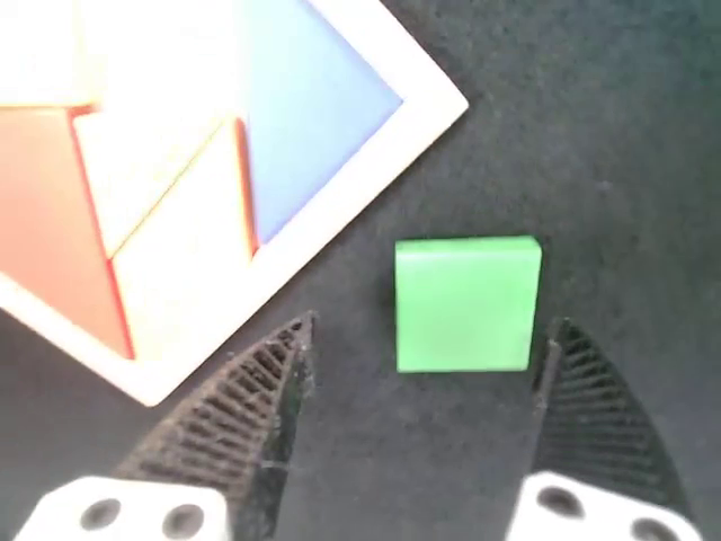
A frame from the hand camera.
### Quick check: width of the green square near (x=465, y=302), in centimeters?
3.4

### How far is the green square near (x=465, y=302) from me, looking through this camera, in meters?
0.125

